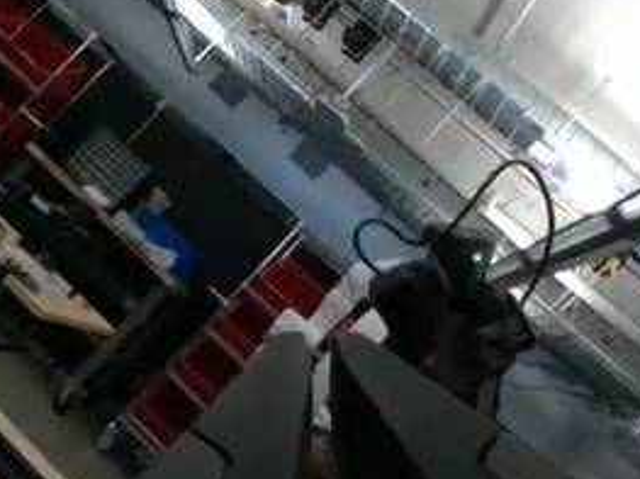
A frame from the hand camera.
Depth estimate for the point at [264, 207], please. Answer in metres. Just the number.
4.98

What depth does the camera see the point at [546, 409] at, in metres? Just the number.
5.01

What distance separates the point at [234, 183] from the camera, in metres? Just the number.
4.97

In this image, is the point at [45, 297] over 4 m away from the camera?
no

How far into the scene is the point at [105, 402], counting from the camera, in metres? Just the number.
4.64

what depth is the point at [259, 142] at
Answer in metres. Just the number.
5.03

